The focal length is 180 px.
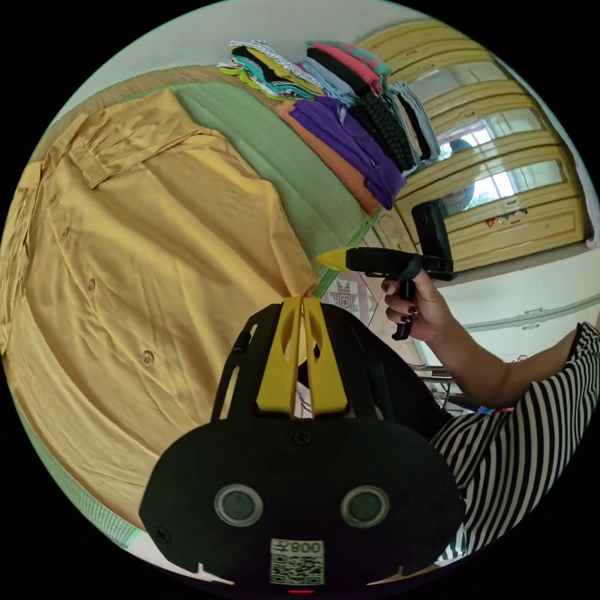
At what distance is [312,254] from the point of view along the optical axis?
279mm

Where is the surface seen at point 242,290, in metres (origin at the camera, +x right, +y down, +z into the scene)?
(-0.079, -0.019, 0.221)

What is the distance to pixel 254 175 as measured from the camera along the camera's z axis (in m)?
0.236

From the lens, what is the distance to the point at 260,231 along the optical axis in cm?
23.8

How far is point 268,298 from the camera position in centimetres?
22.7

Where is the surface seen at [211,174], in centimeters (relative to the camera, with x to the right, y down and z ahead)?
(-14.4, -20.6, 20.8)

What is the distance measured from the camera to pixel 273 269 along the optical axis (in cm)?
23.7

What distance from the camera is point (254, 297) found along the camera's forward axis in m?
0.225

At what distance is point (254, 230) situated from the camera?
23.5 centimetres

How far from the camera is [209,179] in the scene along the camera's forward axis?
0.680 ft

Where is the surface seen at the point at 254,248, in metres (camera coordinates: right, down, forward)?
(-0.066, -0.078, 0.231)

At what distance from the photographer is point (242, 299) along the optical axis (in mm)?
220
